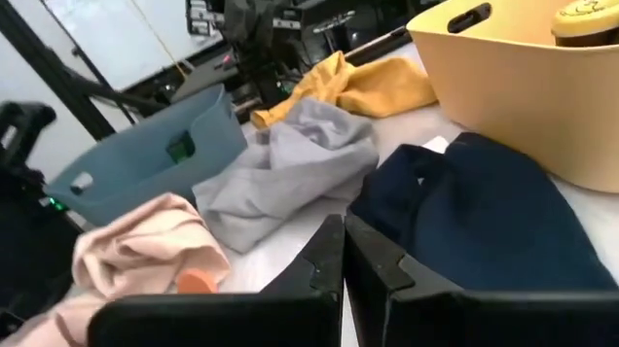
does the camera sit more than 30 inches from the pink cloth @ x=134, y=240 No
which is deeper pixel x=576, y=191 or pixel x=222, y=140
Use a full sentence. For pixel x=576, y=191 versus pixel x=222, y=140, the deeper object is pixel x=222, y=140.
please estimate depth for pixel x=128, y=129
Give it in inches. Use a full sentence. Along the camera's viewing axis, pixel x=128, y=129 is 22 inches out.
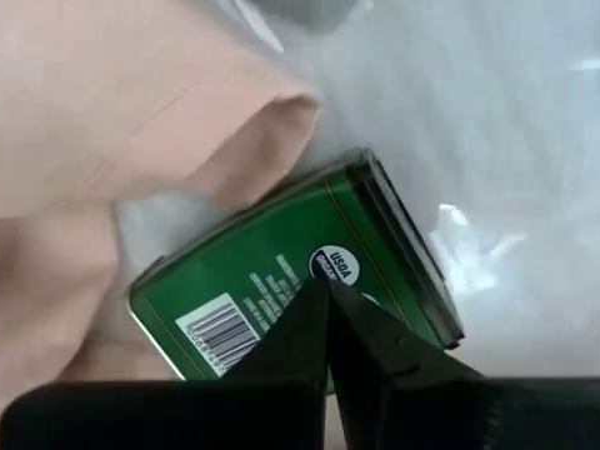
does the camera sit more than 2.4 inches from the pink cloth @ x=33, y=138 Yes
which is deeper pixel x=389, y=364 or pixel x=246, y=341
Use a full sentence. For pixel x=389, y=364 versus pixel x=246, y=341, the deeper object is pixel x=246, y=341.
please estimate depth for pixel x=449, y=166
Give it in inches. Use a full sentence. Along the camera's viewing axis, pixel x=449, y=166 is 5 inches out.
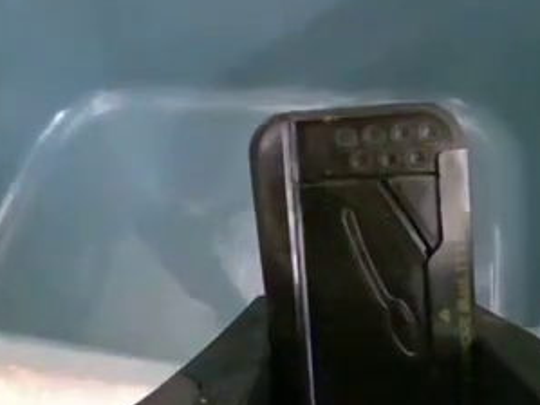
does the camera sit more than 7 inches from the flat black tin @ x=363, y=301 No
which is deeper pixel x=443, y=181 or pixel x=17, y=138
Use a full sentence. For pixel x=443, y=181 versus pixel x=17, y=138, the deeper object is pixel x=17, y=138.
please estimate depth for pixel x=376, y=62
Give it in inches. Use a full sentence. Along the camera's viewing axis, pixel x=376, y=62 is 11 inches out.
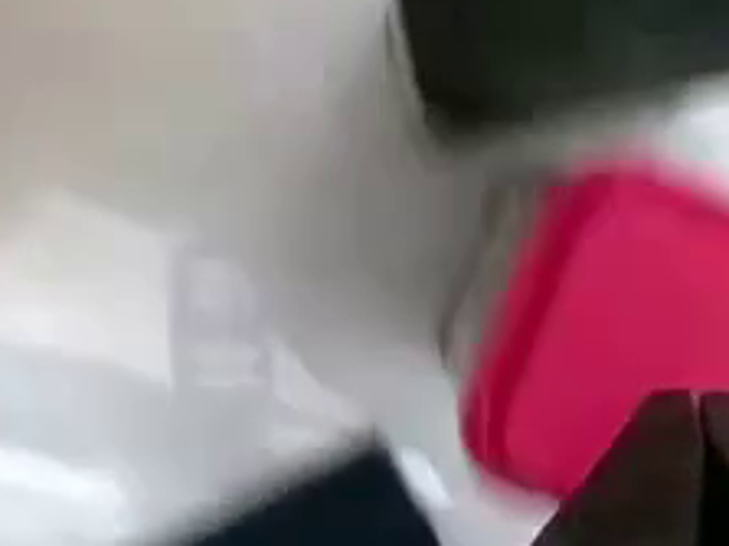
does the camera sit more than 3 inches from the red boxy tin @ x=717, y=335 Yes
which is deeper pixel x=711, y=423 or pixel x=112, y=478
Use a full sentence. For pixel x=711, y=423 versus pixel x=112, y=478, the deeper object is pixel x=112, y=478.
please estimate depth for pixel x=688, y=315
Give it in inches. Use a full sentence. Along the camera's viewing axis, pixel x=688, y=315 is 5 inches out.
